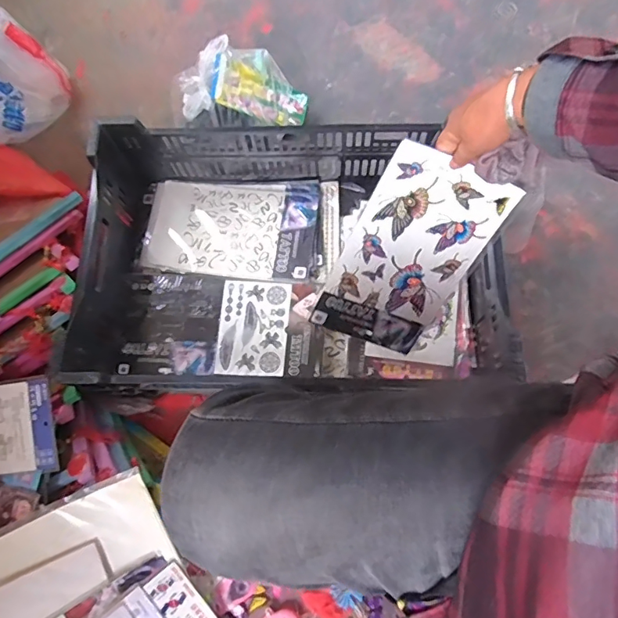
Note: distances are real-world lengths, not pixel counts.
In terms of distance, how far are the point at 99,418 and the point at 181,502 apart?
0.475 metres

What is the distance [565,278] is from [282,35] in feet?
2.415

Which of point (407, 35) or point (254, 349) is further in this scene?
point (407, 35)

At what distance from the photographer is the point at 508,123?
438mm

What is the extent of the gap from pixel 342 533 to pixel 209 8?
107.9 centimetres

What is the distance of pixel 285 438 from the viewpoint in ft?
1.023

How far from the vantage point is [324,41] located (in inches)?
38.87

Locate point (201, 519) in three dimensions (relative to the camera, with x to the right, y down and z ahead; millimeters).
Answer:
(-66, 129, 293)

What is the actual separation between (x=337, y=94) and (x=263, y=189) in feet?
0.929

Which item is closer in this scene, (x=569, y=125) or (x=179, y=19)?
(x=569, y=125)

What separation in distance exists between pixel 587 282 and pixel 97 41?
3.502 ft

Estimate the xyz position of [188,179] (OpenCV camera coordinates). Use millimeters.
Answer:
(-214, -231, 855)

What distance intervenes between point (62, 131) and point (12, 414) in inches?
23.29

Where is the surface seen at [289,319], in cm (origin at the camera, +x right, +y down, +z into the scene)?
(-3.2, 1.7, 77.2)

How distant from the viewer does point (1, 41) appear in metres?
0.846

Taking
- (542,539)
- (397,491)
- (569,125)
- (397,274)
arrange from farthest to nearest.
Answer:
1. (397,274)
2. (569,125)
3. (397,491)
4. (542,539)

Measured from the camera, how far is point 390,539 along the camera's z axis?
0.310m

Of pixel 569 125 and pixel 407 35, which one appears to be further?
pixel 407 35

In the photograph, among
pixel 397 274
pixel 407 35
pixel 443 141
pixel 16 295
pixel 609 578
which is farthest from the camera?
pixel 407 35

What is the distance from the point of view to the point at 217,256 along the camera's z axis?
31.92 inches

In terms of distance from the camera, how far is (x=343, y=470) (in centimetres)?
30.6

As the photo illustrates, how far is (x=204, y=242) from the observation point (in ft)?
2.690

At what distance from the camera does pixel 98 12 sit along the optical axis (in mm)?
1038
